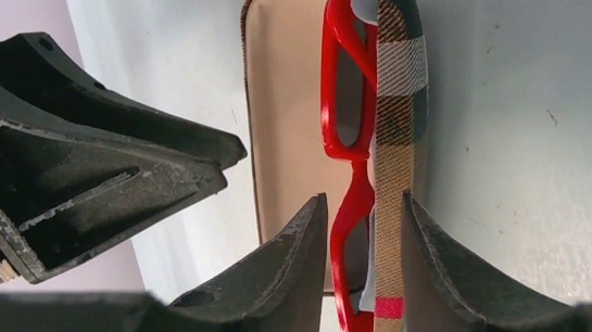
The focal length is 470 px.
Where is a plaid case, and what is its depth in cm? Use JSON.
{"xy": [400, 38], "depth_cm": 14.0}
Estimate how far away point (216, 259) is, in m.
0.452
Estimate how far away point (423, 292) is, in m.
0.089
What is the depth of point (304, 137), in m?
0.212
